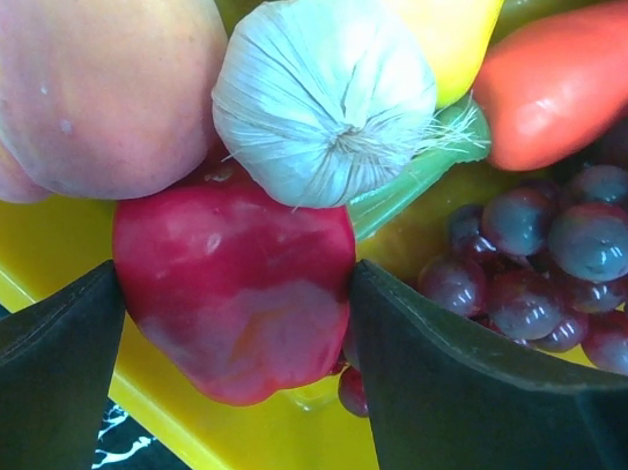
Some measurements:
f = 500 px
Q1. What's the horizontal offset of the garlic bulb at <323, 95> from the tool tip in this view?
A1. Right by 2.4 cm.

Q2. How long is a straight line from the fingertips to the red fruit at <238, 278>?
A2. 2.6 cm.

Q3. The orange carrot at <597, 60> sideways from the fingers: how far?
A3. Right by 10.7 cm.

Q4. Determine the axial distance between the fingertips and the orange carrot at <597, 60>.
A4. 3.5 cm.

